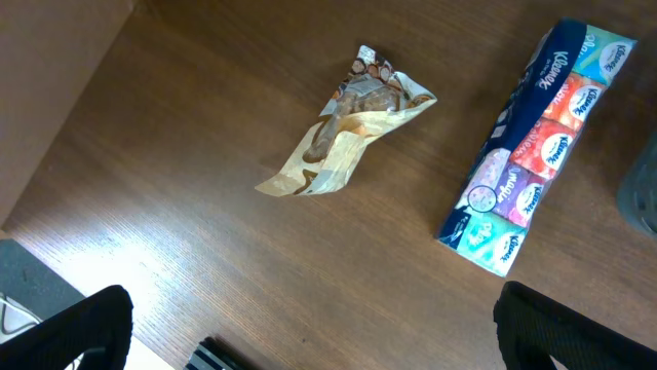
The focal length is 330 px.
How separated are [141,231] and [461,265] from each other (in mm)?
417

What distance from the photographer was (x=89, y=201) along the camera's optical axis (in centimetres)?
47.0

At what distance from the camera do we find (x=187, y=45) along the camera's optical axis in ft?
1.537

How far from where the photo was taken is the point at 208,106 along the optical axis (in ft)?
1.491

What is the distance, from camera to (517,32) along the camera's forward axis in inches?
15.69

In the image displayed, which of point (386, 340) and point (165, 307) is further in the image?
point (165, 307)

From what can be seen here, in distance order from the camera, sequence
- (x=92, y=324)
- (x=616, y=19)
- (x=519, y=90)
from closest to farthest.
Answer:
1. (x=92, y=324)
2. (x=519, y=90)
3. (x=616, y=19)

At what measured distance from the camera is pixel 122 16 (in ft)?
1.574

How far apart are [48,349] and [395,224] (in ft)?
1.189

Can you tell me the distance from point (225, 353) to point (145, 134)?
0.315 m

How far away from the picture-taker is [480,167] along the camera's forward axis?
342mm

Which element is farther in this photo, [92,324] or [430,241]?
[430,241]

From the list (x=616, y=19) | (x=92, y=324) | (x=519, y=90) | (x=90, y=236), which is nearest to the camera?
(x=92, y=324)

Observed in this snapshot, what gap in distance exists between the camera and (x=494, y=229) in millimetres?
328

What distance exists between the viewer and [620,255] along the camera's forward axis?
36.0 centimetres

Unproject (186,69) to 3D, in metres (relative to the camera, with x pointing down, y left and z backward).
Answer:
(-0.163, 0.201, -0.465)

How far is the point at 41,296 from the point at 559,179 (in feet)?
5.205

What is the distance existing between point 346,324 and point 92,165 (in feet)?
1.366

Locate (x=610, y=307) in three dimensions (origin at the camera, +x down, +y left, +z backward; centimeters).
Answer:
(13.2, -30.5, -35.8)

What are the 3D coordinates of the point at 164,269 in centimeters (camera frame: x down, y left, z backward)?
(11.2, 22.0, -44.3)

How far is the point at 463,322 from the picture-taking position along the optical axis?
1.245 ft

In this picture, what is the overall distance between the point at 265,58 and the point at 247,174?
0.158 metres

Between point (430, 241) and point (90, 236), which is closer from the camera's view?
point (430, 241)
